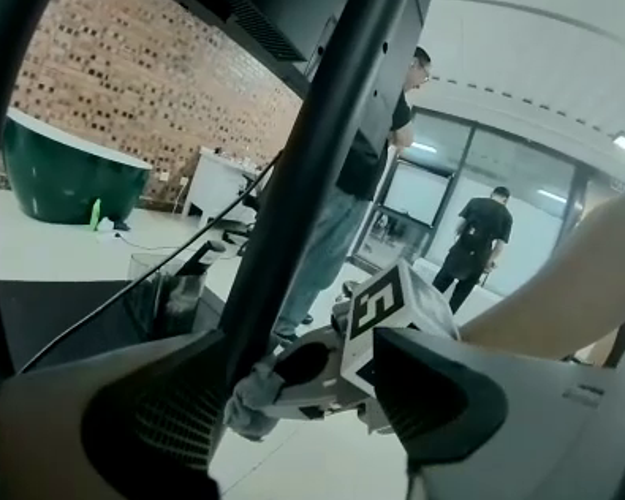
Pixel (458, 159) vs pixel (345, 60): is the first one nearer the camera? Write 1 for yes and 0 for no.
0
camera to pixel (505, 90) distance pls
About 2.2 meters from the camera.
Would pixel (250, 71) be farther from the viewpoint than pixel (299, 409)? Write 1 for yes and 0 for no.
1
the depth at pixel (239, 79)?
About 2.3 meters.
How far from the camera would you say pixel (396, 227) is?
Somewhere near 3.6 meters.
